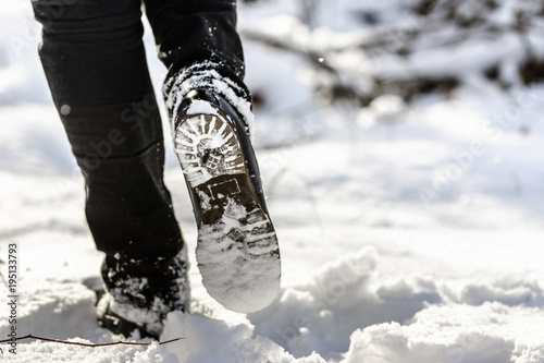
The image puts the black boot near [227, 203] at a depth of 1102 mm.
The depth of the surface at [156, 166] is 1217 mm.
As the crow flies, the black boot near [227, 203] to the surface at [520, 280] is 527 mm.
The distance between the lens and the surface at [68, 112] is 1164 mm.
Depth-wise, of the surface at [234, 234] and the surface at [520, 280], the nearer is the surface at [234, 234].
